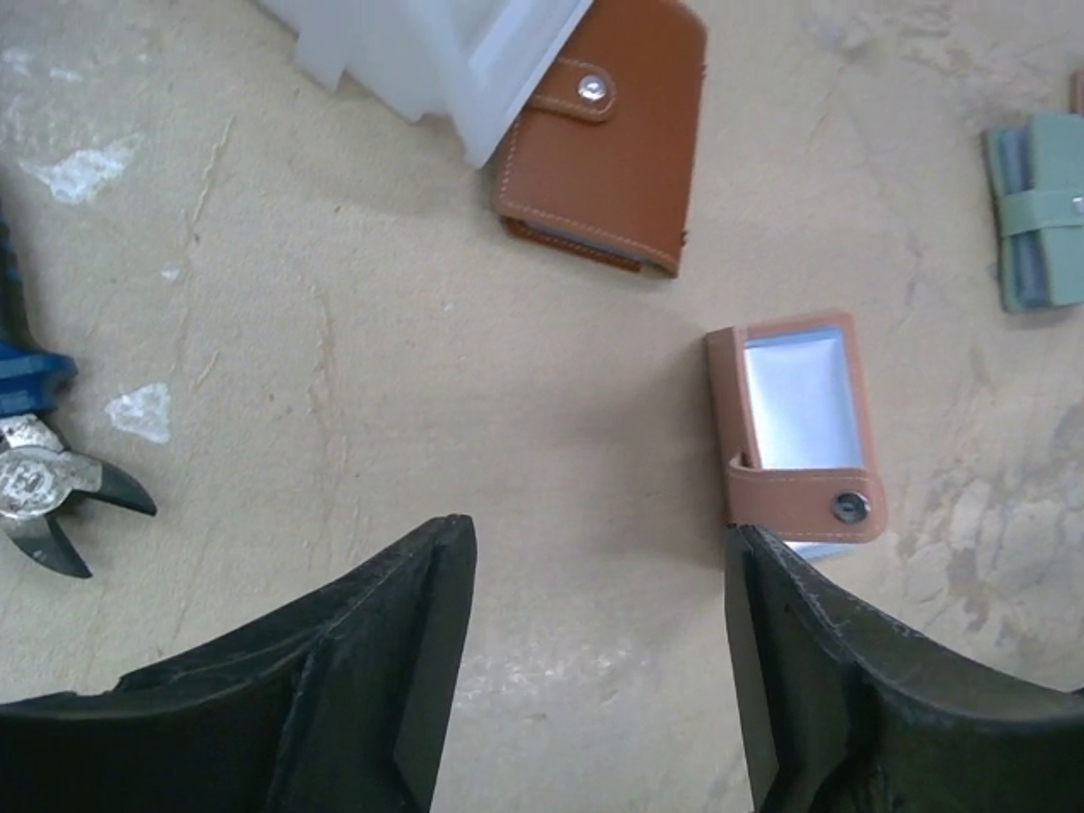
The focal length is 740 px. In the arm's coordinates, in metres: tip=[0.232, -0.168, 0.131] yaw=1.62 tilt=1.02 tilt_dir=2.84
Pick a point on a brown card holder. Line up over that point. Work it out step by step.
Brown card holder: at (592, 188)
Where the gripper would land: (439, 508)
Offset right in the image ≈ 0.047 m
Offset up in the image ≈ 0.116 m
Image right, in the arm's axes = (cos(yaw), sin(yaw)) = (cos(1.62), sin(1.62)) = (-0.049, 0.999)
Image up, in the arm's axes = (-sin(yaw), cos(yaw)) = (-0.999, -0.049)
Move = offset right × image right + offset up × image up = 0.047 × (-0.049, 0.999) + 0.116 × (-0.999, -0.049) = (-0.118, 0.041) m
Target = tip + move = (0.232, -0.168) + (-0.118, 0.041) = (0.114, -0.127) m
Length of the move = √((-0.118)² + 0.041²) = 0.125 m
Lined up before the move (within 0.02 m)? 0.125 ≥ 0.02, so no
